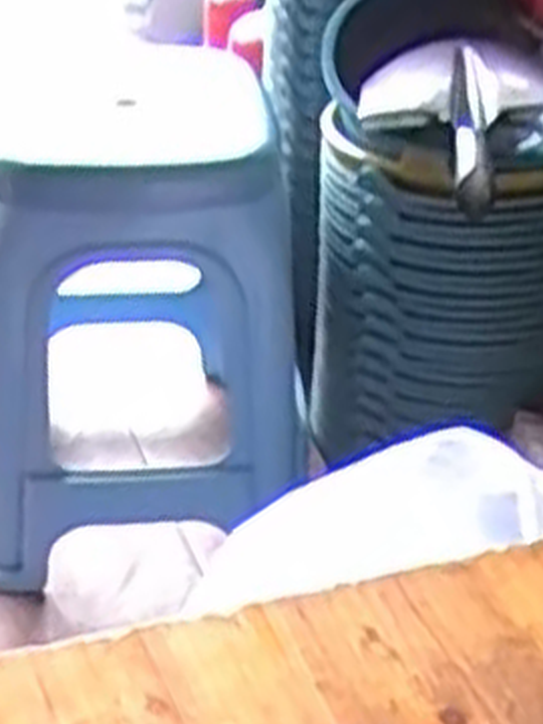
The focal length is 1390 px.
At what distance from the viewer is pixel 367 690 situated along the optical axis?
0.419 metres

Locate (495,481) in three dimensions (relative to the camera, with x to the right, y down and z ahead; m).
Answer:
(0.145, 0.078, 0.901)

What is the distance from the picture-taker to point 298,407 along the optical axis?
152.9 cm

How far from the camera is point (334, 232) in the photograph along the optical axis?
1380 millimetres

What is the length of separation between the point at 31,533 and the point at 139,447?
355mm

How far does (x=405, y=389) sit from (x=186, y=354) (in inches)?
18.10

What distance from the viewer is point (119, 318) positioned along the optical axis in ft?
6.180

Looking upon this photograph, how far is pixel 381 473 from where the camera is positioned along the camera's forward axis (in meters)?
0.913

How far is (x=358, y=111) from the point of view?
1320mm

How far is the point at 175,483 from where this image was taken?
1.568 metres

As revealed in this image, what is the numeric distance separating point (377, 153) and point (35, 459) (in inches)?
19.69

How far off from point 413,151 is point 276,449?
43.3cm

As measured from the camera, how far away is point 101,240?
1431 millimetres

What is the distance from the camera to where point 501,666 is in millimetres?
430

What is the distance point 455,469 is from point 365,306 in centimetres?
52.0

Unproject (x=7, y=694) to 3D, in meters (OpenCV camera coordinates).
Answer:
(-0.080, 0.101, 0.411)

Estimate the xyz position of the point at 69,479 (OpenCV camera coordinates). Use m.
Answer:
(-0.220, 0.128, 1.497)
